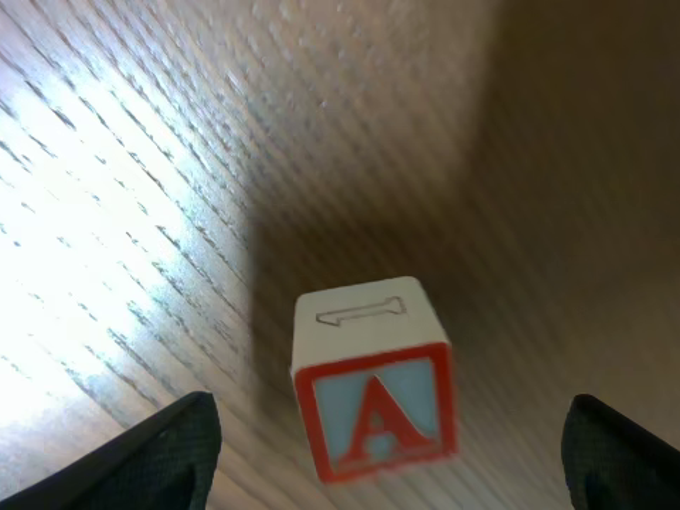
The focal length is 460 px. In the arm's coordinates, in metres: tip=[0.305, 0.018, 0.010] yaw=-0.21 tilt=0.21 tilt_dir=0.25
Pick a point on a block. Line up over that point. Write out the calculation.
Block: at (373, 381)
Going straight down, the gripper lands at: (383, 418)
Error right in the picture ≈ -0.003 m
Error up in the picture ≈ 0.013 m
Picture right, in the arm's axes = (cos(yaw), sin(yaw)) = (cos(-0.21), sin(-0.21)) = (0.978, -0.208)
Picture up, in the arm's axes = (-sin(yaw), cos(yaw)) = (0.208, 0.978)
Move = error right × picture right + error up × picture up = -0.003 × (0.978, -0.208) + 0.013 × (0.208, 0.978) = (0.000, 0.013) m
New position = tip + move = (0.305, 0.018) + (0.000, 0.013) = (0.305, 0.031) m
Distance to move = √(0.000² + 0.013²) = 0.013 m
Lined up to begin with (within 0.02 m)? 0.013 < 0.02, so yes
